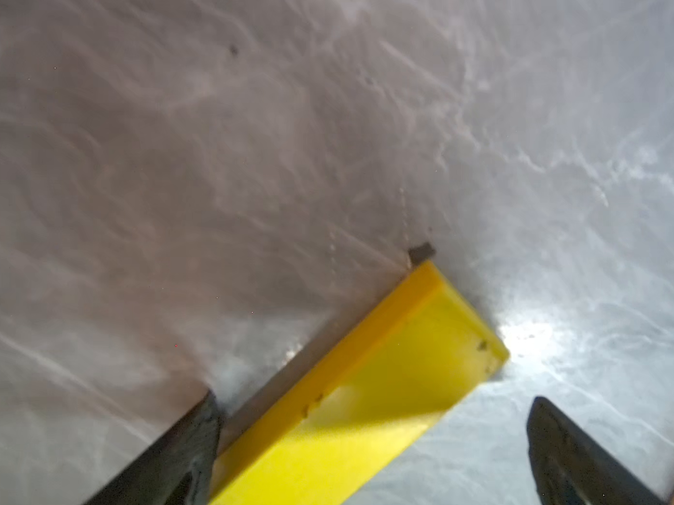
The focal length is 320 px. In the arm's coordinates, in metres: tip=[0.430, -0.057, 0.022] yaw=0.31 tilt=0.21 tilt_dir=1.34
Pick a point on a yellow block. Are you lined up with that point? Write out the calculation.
Yellow block: pixel (417, 355)
Going straight down, the gripper lands at: (376, 415)
Offset right in the picture ≈ 0.010 m
Offset up in the picture ≈ 0.025 m
Picture right, in the arm's axes = (cos(yaw), sin(yaw)) = (cos(0.31), sin(0.31)) = (0.952, 0.305)
Picture up, in the arm's axes = (-sin(yaw), cos(yaw)) = (-0.305, 0.952)
Move = offset right · picture right + offset up · picture up = 0.010 · (0.952, 0.305) + 0.025 · (-0.305, 0.952) = (0.002, 0.027) m
Goal = tip + move = (0.430, -0.057) + (0.002, 0.027) = (0.432, -0.030) m
Length of the move = √(0.002² + 0.027²) = 0.027 m
Lined up (within 0.02 m)? 0.027 ≥ 0.02, so no
